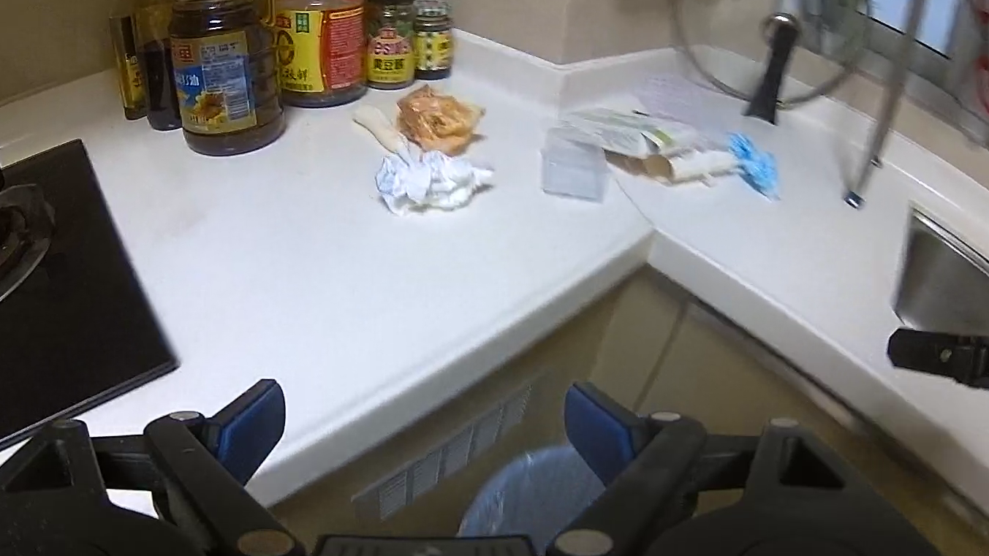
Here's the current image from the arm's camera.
1. Seen from the reverse side of a transparent slide of this photo, which side of the blue wad is the orange wrapper on: right or left?
Right
2. If the blue wad and the orange wrapper got mixed up and traded places, where would the blue wad sit relative to the orange wrapper afterward, right or left?
Left
